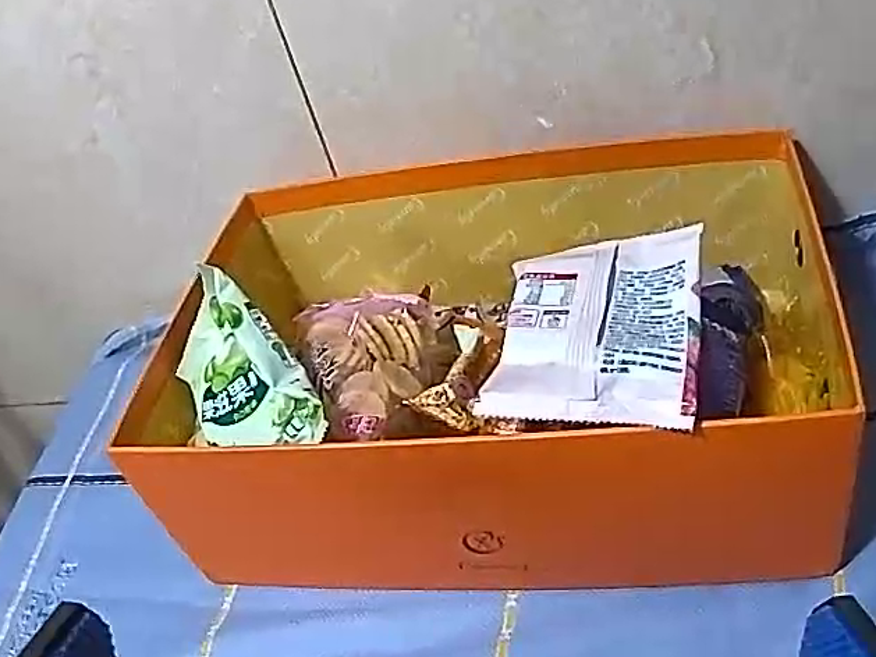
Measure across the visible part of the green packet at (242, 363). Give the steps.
Actual size ≈ 8.6 cm
Edges: (213, 266), (267, 444)
Size in pixels = sqrt((267 - 213)^2 + (444 - 266)^2) = 186 px
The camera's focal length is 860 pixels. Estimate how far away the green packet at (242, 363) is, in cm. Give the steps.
Distance = focal length * actual size / size in pixels = 860 * 8.6 / 186 = 39.8 cm
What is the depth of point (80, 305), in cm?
64.6
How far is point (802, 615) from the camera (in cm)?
35.7
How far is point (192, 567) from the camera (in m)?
0.467
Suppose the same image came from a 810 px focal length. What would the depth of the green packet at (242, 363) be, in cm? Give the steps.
Distance = focal length * actual size / size in pixels = 810 * 8.6 / 186 = 37.5 cm
